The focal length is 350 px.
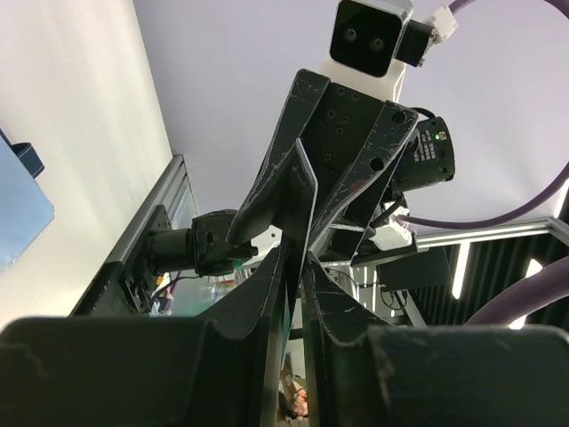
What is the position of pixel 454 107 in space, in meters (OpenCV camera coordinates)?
(0.355, -0.229, 0.738)

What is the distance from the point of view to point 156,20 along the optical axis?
24.74 inches

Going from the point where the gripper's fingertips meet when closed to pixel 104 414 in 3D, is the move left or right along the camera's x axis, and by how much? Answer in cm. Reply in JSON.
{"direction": "left", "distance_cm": 1.7}

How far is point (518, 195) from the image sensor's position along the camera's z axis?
859 millimetres

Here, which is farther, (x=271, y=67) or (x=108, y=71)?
(x=271, y=67)

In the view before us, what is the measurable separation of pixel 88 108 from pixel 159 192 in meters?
0.216

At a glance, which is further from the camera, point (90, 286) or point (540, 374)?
point (90, 286)

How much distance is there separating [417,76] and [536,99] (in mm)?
274

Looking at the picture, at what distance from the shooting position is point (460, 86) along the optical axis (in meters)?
0.716

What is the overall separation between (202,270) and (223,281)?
449 mm

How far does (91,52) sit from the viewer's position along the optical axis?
415 millimetres

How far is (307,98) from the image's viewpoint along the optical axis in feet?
0.685

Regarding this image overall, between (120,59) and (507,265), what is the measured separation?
10.916 feet

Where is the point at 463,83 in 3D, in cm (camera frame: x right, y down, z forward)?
(36.2, -27.1, 71.3)

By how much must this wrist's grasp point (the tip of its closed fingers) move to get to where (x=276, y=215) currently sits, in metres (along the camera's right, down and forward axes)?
(-0.008, -0.018, 0.051)

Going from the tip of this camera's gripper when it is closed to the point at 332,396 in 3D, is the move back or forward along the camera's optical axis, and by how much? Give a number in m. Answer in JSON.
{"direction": "back", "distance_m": 0.091}

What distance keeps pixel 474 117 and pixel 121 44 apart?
2.291 feet

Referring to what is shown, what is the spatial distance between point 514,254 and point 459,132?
264.5 centimetres

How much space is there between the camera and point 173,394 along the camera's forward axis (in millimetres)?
31

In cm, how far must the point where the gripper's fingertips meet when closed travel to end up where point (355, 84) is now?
13.6

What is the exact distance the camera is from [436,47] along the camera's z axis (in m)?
0.676

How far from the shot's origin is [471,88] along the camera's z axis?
720 millimetres

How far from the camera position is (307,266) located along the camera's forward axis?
120 mm

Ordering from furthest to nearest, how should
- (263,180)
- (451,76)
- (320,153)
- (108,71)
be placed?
(451,76) > (108,71) > (320,153) > (263,180)

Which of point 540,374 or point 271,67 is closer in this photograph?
point 540,374

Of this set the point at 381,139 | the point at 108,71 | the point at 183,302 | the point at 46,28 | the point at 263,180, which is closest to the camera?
the point at 263,180

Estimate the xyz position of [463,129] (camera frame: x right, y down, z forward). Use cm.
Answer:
(38.7, -18.8, 76.5)
